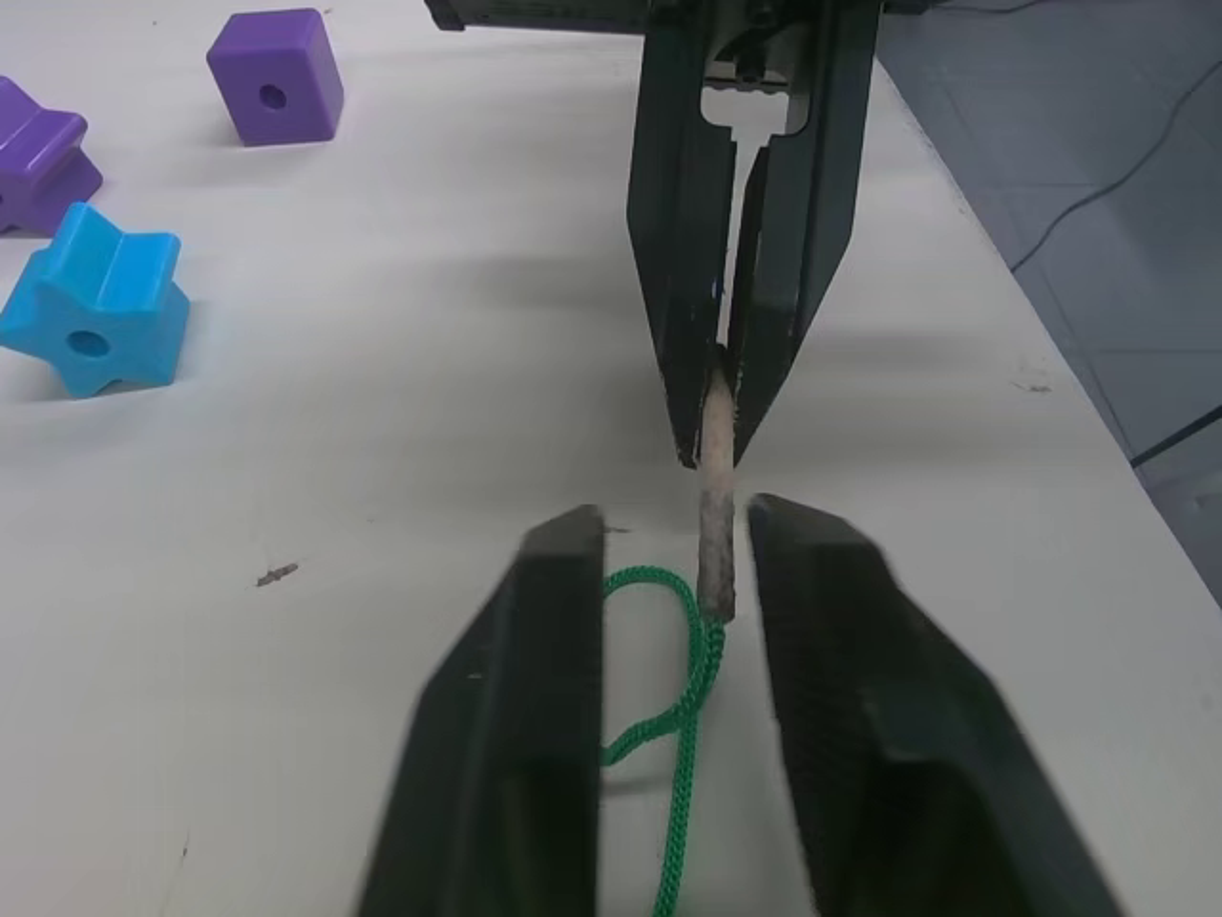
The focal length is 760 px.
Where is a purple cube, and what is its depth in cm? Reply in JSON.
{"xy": [270, 58], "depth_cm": 21.7}
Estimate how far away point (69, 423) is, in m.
0.16
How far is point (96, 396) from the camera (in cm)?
16.7
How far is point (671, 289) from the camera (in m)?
0.12
